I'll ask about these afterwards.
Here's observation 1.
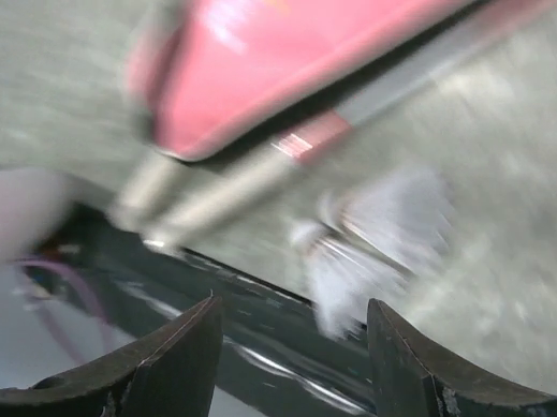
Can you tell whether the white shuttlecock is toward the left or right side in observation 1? right
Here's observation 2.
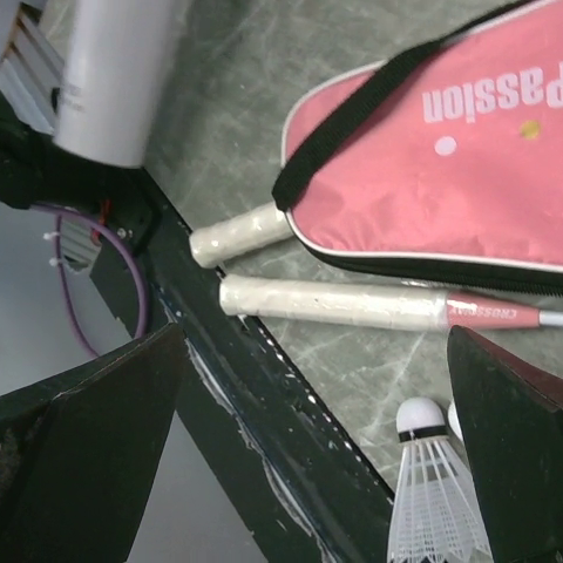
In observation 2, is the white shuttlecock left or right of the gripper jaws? right
